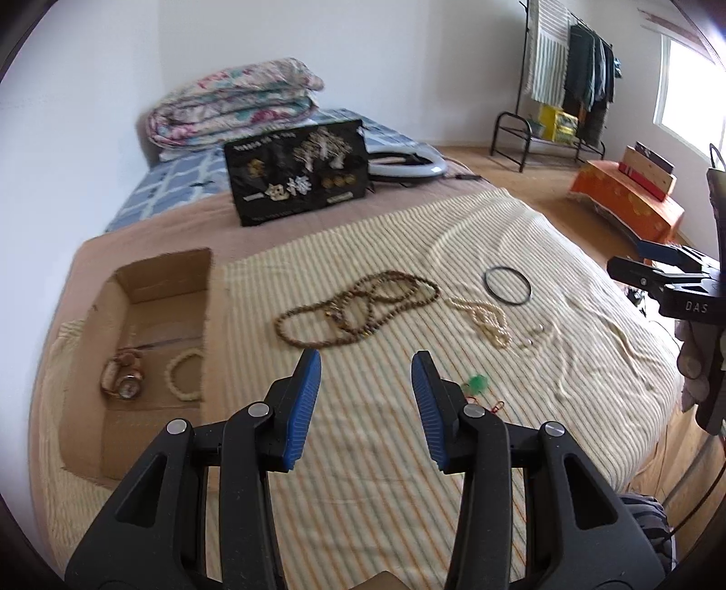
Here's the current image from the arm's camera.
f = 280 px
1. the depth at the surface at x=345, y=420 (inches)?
Estimated at 8.6 inches.
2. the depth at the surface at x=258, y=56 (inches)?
Estimated at 40.8 inches.
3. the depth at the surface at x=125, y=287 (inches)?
Estimated at 10.7 inches.
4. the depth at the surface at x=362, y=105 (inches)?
Estimated at 58.3 inches.
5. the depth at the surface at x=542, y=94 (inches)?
Estimated at 52.5 inches.
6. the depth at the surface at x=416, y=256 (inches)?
Estimated at 14.6 inches.
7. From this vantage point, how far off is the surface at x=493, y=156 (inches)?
Estimated at 70.5 inches.
